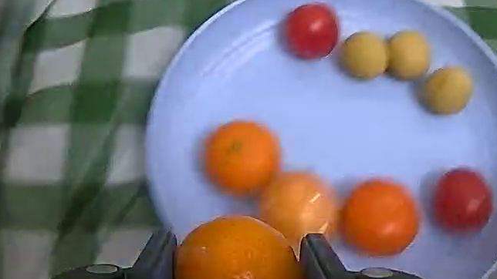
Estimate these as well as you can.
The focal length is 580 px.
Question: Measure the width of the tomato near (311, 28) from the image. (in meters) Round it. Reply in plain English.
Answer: From the image, the width of the tomato near (311, 28) is estimated at 0.03 meters.

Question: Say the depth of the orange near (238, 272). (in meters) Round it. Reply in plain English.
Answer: The range from the camera to the orange near (238, 272) is 0.13 meters.

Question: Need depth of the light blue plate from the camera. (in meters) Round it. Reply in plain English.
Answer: The range from the camera to the light blue plate is 0.31 meters.

